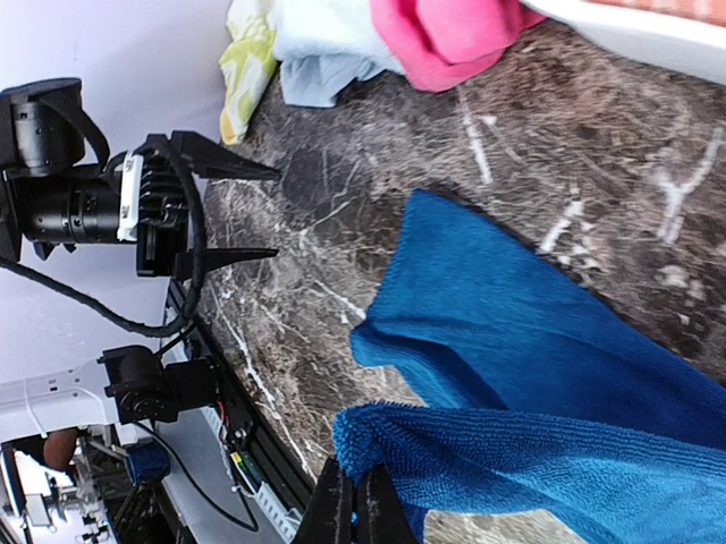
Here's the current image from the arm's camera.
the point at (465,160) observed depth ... 24cm.
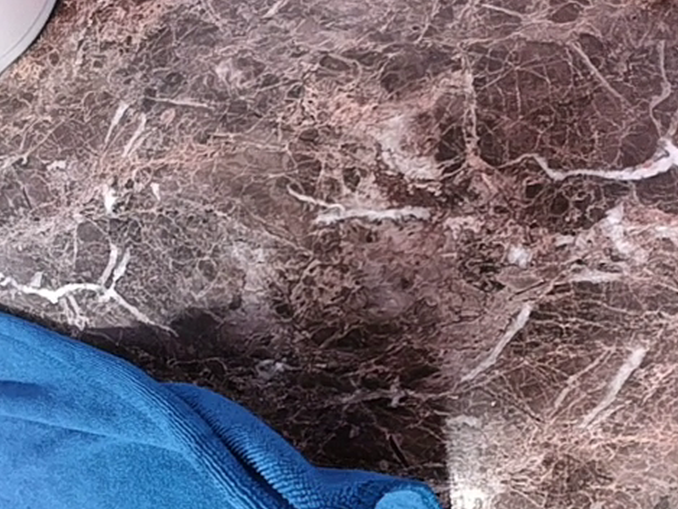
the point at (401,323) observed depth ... 20cm.
